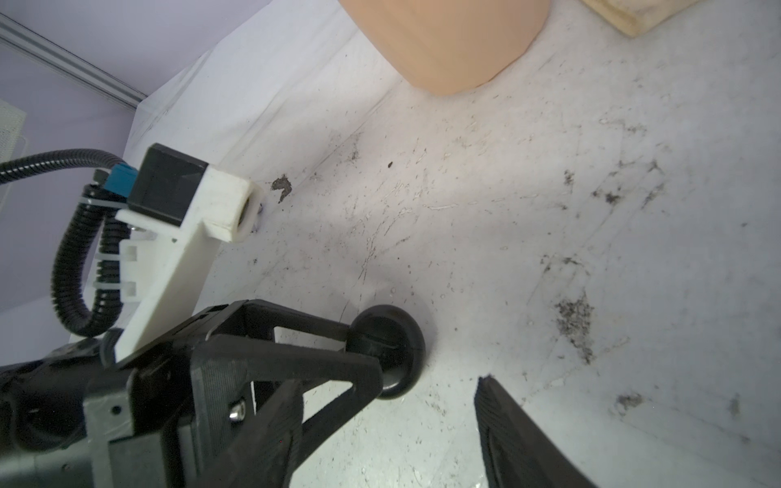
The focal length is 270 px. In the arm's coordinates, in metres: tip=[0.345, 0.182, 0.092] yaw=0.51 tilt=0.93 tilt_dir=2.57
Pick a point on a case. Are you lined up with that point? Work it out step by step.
Case: pixel (393, 338)
Where the gripper would land if lowered vertically: (453, 368)
Offset right in the image ~ -0.028 m
Offset up in the image ~ 0.016 m
Image right, in the arm's axes = (cos(yaw), sin(yaw)) = (cos(0.51), sin(0.51)) = (0.873, 0.488)
Image up, in the arm's axes = (-sin(yaw), cos(yaw)) = (-0.488, 0.873)
Move = offset right * image right + offset up * image up = -0.028 * (0.873, 0.488) + 0.016 * (-0.488, 0.873) = (-0.032, 0.000) m
Target = tip + move = (0.345, 0.182) + (-0.032, 0.000) = (0.313, 0.182) m
Distance to move = sqrt((-0.032)**2 + 0.000**2) = 0.032 m
Lined up (within 0.02 m)? 0.032 >= 0.02, so no
